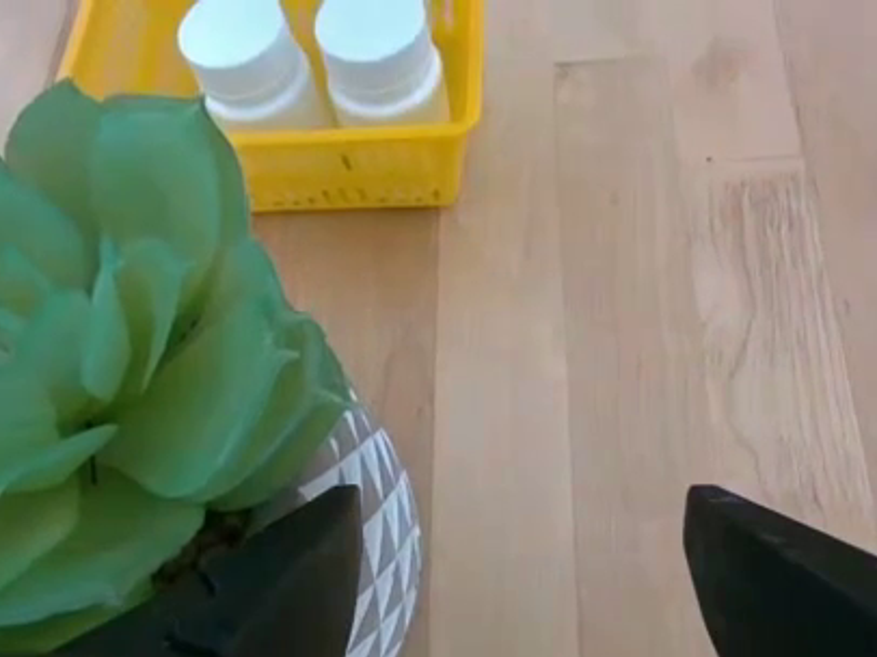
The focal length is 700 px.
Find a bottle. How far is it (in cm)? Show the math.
Pixel: (240, 50)
Edge pixels: (204, 91), (300, 47)
Span in the image = sqrt((300 - 204)**2 + (91 - 47)**2) = 106 px
True span ~ 3.5 cm
Depth = focal length * true span / span in the image = 700 * 3.5 / 106 = 23.1 cm
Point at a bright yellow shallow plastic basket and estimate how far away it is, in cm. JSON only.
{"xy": [370, 165], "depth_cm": 24.5}
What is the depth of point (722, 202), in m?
0.264
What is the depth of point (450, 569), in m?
0.227
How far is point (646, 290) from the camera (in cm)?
25.4
